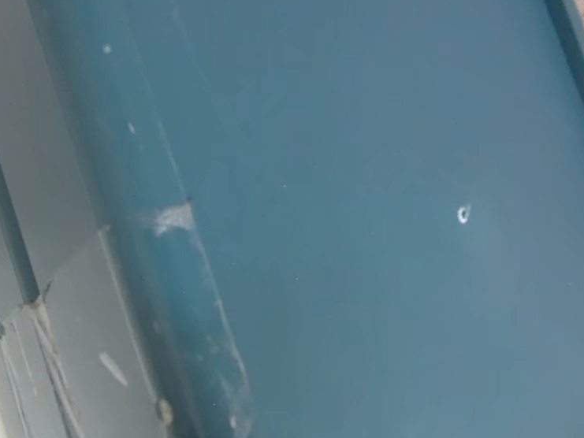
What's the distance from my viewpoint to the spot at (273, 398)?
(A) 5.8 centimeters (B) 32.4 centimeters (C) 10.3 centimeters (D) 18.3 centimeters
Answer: (C)
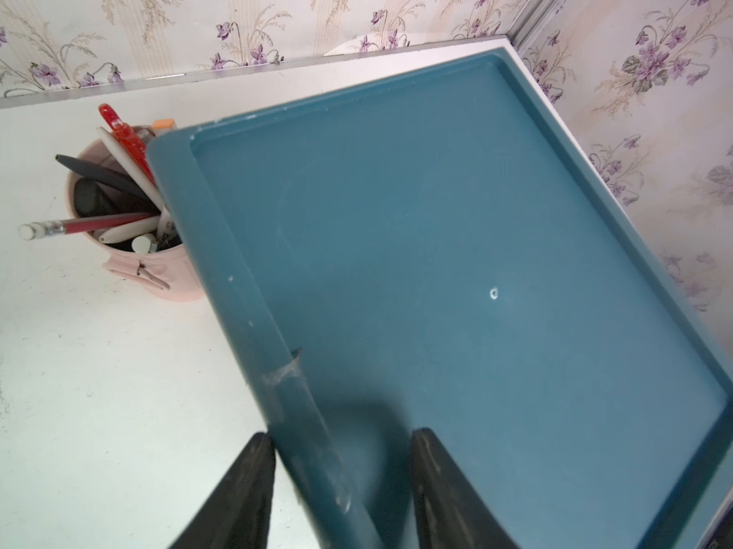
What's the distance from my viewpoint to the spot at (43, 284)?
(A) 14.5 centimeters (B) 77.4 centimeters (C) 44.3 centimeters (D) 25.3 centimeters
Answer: (D)
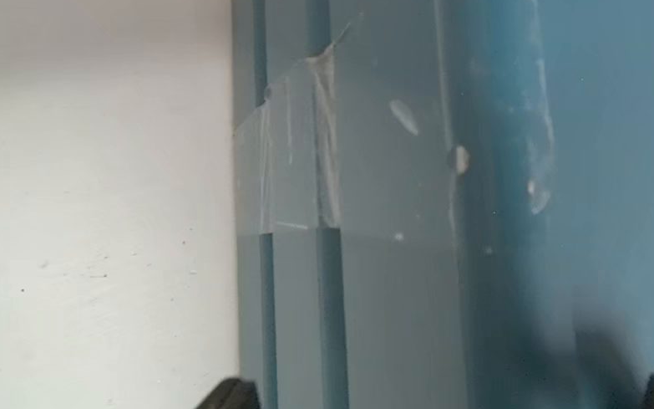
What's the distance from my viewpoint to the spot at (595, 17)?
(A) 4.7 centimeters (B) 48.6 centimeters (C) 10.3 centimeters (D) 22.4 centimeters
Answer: (C)
